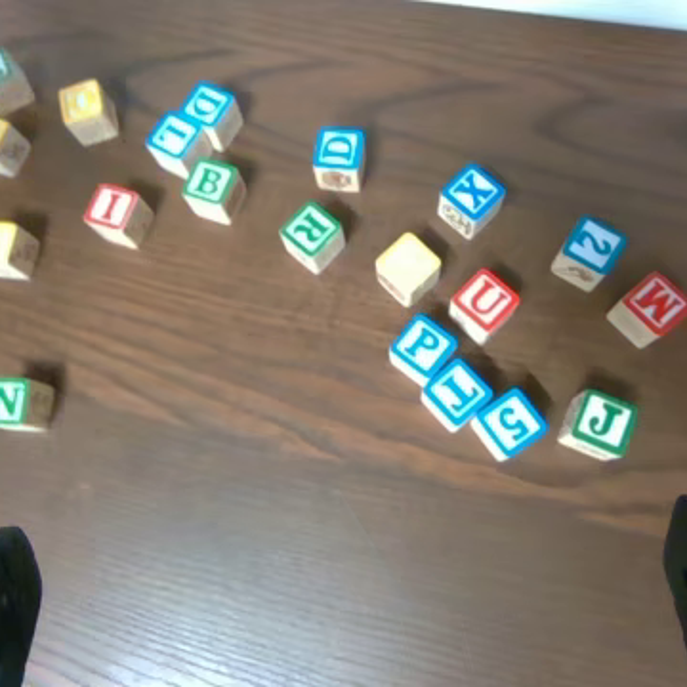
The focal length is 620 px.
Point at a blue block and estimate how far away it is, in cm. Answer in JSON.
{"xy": [426, 344], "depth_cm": 36.9}
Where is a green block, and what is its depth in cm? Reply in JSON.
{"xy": [312, 228], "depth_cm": 39.7}
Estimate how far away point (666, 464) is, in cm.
36.5
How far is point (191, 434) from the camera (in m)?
0.401
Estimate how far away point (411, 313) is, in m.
0.406
